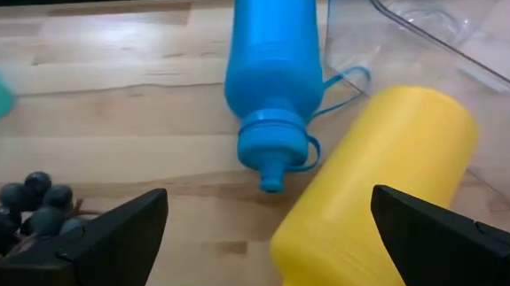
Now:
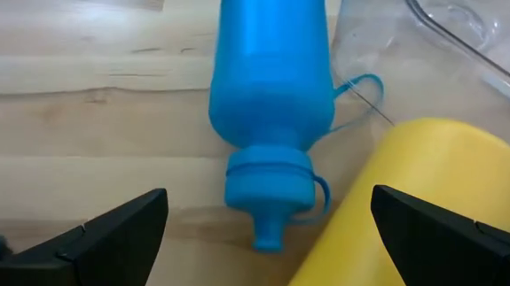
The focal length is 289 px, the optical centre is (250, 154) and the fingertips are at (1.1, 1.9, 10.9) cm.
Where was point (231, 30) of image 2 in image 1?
[242, 27]
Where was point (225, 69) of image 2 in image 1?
[238, 57]
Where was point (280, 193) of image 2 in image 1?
[279, 142]
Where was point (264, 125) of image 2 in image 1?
[267, 95]
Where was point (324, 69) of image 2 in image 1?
[314, 55]
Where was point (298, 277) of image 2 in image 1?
[294, 207]
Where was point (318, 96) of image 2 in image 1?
[310, 74]
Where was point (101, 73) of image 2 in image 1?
[139, 74]
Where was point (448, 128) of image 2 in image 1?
[415, 92]
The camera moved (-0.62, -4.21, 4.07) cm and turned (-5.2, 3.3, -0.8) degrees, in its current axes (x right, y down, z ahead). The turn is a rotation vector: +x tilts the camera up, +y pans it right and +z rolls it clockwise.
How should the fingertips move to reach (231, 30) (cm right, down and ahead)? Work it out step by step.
In image 1: (242, 27)
Lens distortion: small
Without the rotation = (242, 27) rotated by (5.2, -3.3, 0.8) degrees = (227, -6)
Parallax in y = -6 - 30 = -36 px
Pixels from centre = -6 - 154 = -160 px
Depth = (focal length * move down - pixels from centre * move ahead) / parallax = (289 * (-4.21) - (-160) * 4.07) / (-36) = (-1216.69 - (-651.2)) / (-36) = -565.49 / (-36) = 15.7 cm
Right of the camera = (x - centre x) * depth / focal length = (231 - 250) * 15.7 / 289 = -1.0 cm
Down from the camera = (y - centre y) * depth / focal length = (30 - 154) * 15.7 / 289 = -6.7 cm
Offset = (right, down, depth) - fingertips = (-1.0, -6.7, 15.7) - (1.1, 1.9, 10.9) = (-2.1, -8.6, 4.8) cm
Is that point where the fingertips would close? no
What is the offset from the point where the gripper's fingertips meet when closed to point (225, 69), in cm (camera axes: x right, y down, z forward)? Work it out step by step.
In image 1: (238, 57)
Lens distortion: small
Without the rotation = (238, 57) rotated by (5.2, -3.3, 0.8) degrees = (222, 26)
Parallax in y = 26 - 69 = -43 px
Pixels from centre = 26 - 154 = -128 px
Depth = (focal length * move down - pixels from centre * move ahead) / parallax = (289 * (-4.21) - (-128) * 4.07) / (-43) = (-1216.69 - (-520.96)) / (-43) = -695.73 / (-43) = 16.2 cm
Right of the camera = (x - centre x) * depth / focal length = (225 - 250) * 16.2 / 289 = -1.4 cm
Down from the camera = (y - centre y) * depth / focal length = (69 - 154) * 16.2 / 289 = -4.8 cm
Offset = (right, down, depth) - fingertips = (-1.4, -4.8, 16.2) - (1.1, 1.9, 10.9) = (-2.5, -6.7, 5.3) cm
Is that point where the fingertips would close? no
